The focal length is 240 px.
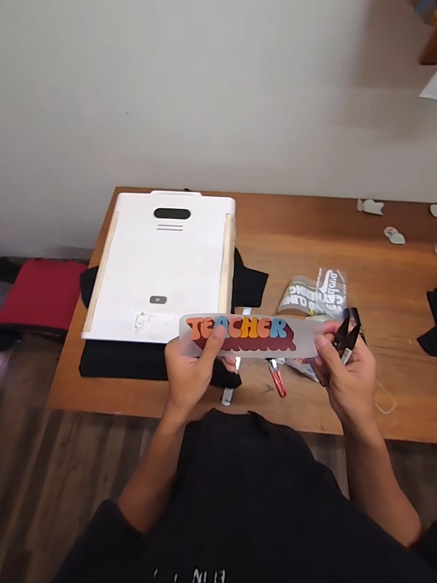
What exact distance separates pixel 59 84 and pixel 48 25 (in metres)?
0.241

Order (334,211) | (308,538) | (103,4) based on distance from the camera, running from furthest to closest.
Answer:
(103,4) → (334,211) → (308,538)

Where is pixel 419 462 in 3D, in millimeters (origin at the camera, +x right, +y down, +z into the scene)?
(1094, 931, 1331)

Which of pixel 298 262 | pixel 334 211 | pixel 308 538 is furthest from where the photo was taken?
pixel 334 211

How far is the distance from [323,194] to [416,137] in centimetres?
35.2

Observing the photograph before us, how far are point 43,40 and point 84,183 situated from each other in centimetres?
73.2

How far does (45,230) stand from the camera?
1837 millimetres

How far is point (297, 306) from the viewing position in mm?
810

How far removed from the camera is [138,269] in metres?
0.736

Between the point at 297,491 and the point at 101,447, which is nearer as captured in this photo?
the point at 297,491

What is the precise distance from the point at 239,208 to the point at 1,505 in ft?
6.171

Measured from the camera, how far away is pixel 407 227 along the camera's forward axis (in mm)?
980

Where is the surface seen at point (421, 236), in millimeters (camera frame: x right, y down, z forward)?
(844, -229, 1017)

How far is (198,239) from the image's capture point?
2.541 ft

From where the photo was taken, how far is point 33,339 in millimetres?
1587

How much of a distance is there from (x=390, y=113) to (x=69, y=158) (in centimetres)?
184.5

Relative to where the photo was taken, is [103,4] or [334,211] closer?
[334,211]

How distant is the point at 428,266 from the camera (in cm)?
91.9

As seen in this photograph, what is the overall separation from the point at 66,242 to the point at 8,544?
5.835 ft

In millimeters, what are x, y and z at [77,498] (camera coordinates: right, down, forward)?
(-749, 1094, 1295)

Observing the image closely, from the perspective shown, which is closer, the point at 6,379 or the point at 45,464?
the point at 45,464

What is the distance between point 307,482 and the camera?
1.284ft

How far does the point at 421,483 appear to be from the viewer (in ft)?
4.328
